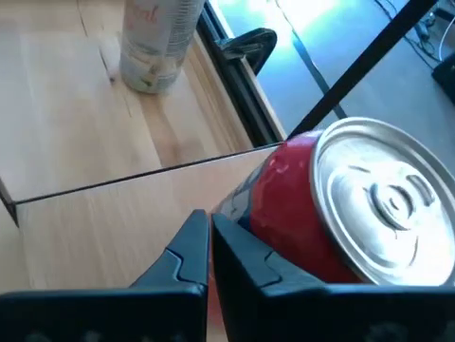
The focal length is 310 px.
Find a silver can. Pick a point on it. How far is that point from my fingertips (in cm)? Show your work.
Where the fingertips would meet: at (217, 224), depth ≈ 10.9 cm
Silver can: at (160, 20), depth ≈ 22.3 cm
Ahead = object depth - fingertip depth = 22.3 - 10.9 = 11.4 cm
Right of the fingertips ≈ -3.0 cm
Down from the fingertips ≈ -12.9 cm
Straight-line distance = √(ahead² + right² + down²) = √(11.4² + (-3.0)² + (-12.9)²) = 17.5 cm
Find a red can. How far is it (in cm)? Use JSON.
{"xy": [353, 202], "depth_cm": 9.3}
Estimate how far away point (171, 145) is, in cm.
26.4
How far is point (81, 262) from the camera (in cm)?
16.3
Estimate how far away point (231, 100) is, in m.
0.309
